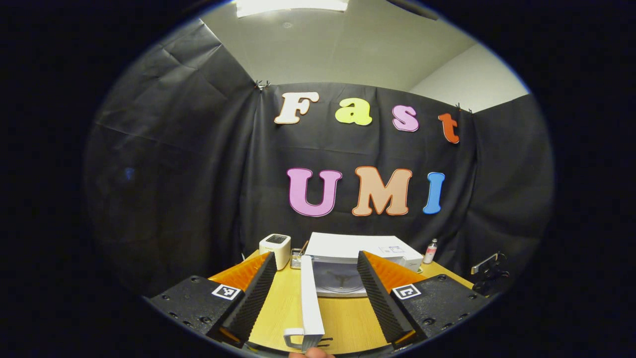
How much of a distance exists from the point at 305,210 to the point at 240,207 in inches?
15.32

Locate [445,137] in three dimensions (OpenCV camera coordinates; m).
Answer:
(0.896, -0.362, 0.806)

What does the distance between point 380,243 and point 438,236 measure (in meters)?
0.599

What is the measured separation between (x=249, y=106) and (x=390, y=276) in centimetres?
112.5

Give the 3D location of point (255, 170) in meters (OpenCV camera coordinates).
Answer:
(-0.371, -0.080, 0.879)

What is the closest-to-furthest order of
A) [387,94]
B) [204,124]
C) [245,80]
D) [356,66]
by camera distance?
[204,124] → [245,80] → [387,94] → [356,66]

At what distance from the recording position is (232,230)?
791mm

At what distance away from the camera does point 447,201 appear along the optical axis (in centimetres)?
75.8

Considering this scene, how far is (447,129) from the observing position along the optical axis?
31.94 inches

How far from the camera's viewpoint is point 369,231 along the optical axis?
31.35 inches

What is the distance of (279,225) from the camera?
0.846 m

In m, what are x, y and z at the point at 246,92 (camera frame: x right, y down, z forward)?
(-0.470, -0.674, 0.806)

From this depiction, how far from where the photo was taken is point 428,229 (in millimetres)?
763

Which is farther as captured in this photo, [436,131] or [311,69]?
[311,69]

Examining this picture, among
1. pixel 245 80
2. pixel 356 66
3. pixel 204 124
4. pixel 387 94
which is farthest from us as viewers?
pixel 356 66

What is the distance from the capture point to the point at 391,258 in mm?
395

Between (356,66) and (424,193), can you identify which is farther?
(356,66)

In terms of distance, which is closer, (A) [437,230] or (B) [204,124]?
(B) [204,124]

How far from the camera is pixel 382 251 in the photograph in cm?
44.9

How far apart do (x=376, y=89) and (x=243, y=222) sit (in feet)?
4.425

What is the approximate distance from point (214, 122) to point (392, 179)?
3.235 ft

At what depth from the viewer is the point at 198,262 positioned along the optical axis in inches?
18.79

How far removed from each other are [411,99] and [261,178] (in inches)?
47.72
